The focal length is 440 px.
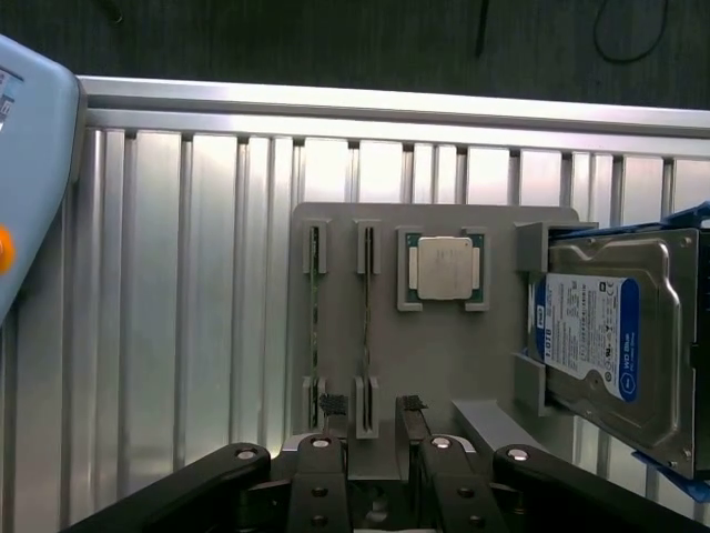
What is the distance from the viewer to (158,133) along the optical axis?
1.018 ft

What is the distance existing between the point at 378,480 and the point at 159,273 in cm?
21.0

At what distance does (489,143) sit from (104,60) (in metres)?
1.20

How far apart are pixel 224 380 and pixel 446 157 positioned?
0.23 meters

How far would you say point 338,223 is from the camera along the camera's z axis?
31.1 centimetres

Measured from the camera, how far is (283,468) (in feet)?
0.34

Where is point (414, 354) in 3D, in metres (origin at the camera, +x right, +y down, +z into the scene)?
(0.043, 0.059, 0.313)

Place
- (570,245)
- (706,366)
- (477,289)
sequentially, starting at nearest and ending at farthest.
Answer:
(706,366)
(570,245)
(477,289)

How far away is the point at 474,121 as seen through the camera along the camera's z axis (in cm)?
32.5

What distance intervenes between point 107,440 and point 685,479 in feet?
1.13

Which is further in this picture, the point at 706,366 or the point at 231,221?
the point at 231,221

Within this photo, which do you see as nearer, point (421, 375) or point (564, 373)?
point (564, 373)

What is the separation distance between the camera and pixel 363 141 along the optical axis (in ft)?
1.04

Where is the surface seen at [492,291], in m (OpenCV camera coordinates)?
(0.100, 0.014, 0.315)

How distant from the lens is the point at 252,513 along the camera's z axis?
0.314 feet

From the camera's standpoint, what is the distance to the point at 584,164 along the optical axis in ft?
1.07

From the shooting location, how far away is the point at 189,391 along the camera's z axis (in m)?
0.32

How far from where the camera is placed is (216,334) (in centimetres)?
31.7

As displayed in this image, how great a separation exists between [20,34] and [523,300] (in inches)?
56.20

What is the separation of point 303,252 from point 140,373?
15.1cm

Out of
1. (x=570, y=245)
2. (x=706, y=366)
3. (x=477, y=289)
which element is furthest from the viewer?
(x=477, y=289)

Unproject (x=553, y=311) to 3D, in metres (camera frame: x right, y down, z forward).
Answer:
(0.126, 0.025, 0.275)
